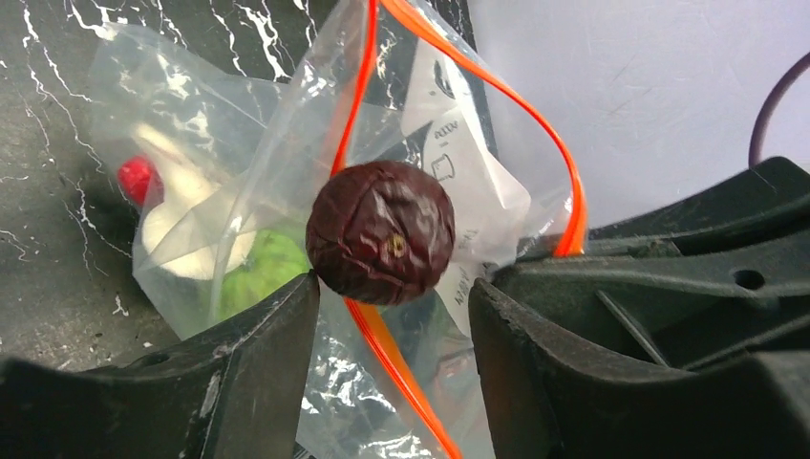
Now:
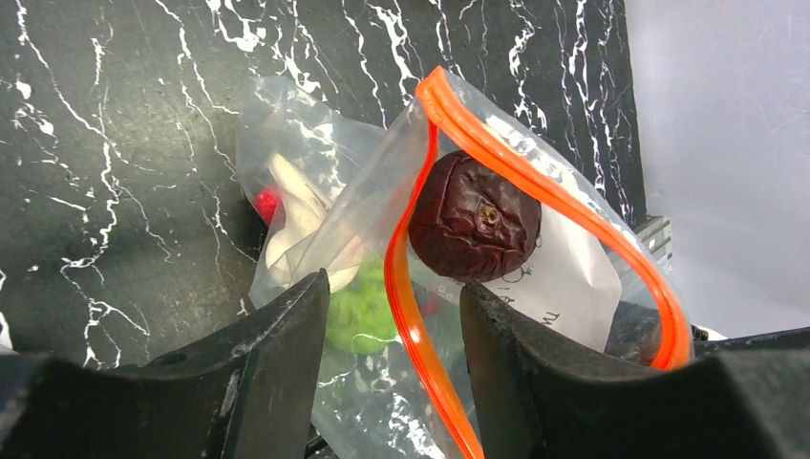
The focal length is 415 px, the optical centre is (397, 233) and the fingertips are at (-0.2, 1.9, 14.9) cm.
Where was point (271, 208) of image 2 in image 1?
[143, 181]
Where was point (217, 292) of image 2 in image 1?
[87, 290]
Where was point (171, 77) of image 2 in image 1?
[15, 61]
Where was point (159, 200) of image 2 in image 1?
[7, 192]
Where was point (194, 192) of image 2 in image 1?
[52, 184]
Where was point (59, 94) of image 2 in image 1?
out of view
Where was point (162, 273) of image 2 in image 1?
[16, 273]
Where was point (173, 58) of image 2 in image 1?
[17, 41]
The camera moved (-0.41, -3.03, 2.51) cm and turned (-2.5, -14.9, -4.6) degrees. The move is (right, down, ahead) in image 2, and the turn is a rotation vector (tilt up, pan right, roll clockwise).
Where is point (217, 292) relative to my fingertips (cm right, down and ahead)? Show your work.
In image 1: (87, 290)
Lens distortion: small
Without the rotation = (87, 290) rotated by (2.5, 14.9, 4.6) degrees = (229, 247)
Disparity in y = 247 − 292 = -45 px
Pixels from centre = 247 − 233 = 14 px
Depth = (focal length × move down − pixels from centre × move ahead) ÷ disparity = (415 × (-3.03) − 14 × 2.51) ÷ (-45) = (-1257.45 − 35.14) ÷ (-45) = -1292.59 ÷ (-45) = 28.7 cm
Right of the camera ≈ -12.6 cm
Down from the camera ≈ 4.1 cm
From the fingertips = (right, down, depth) − fingertips = (-12.6, 4.1, 28.7) − (-0.2, 1.9, 14.9) = (-12.4, 2.2, 13.8) cm
Between the fingers? no
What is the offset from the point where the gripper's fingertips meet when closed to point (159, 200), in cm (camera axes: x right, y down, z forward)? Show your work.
In image 1: (7, 192)
Lens distortion: small
Without the rotation = (7, 192) rotated by (2.5, 14.9, 4.6) degrees = (176, 160)
Disparity in y = 160 − 200 = -40 px
Pixels from centre = 160 − 233 = -73 px
Depth = (focal length × move down − pixels from centre × move ahead) ÷ disparity = (415 × (-3.03) − (-73) × 2.51) ÷ (-40) = (-1257.45 − (-183.23)) ÷ (-40) = -1074.22 ÷ (-40) = 26.9 cm
Right of the camera ≈ -15.6 cm
Down from the camera ≈ -2.2 cm
From the fingertips = (right, down, depth) − fingertips = (-15.6, -2.2, 26.9) − (-0.2, 1.9, 14.9) = (-15.4, -4.1, 12.0) cm
Between the fingers? no
